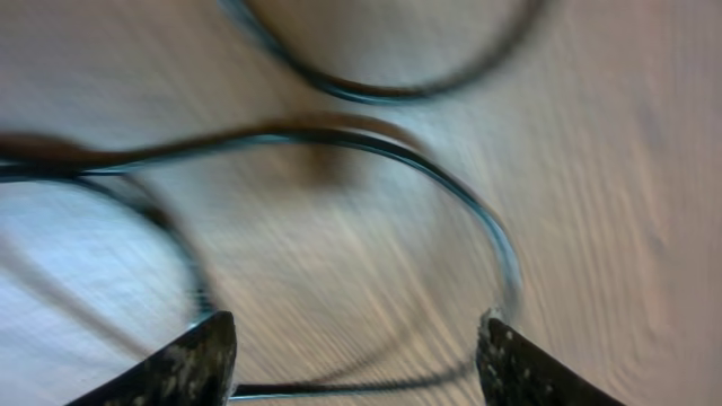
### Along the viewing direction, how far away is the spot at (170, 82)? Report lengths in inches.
4.4 inches

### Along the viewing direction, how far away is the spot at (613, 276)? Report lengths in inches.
7.9 inches

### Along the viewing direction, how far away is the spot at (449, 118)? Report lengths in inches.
5.4 inches

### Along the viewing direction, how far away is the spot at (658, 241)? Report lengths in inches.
7.7 inches

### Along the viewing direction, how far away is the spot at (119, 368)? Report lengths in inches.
6.1 inches

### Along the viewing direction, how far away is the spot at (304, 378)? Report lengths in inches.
7.3 inches

